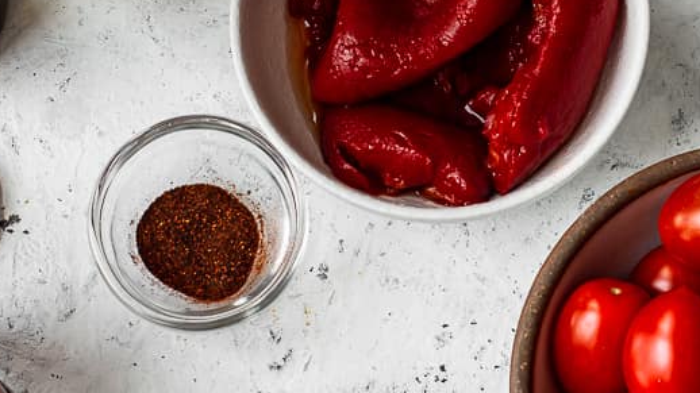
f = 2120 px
3D dist the red pepper in bowl seen at [456, 23] to the spot at [342, 22] = 34 mm
the red pepper in bowl seen at [456, 23] camera distance = 620 mm
the spot at [439, 386] z-depth = 650 mm
distance from the white ceramic bowl seen at [277, 24] to the small glass bowl seen at [173, 170] = 56 mm
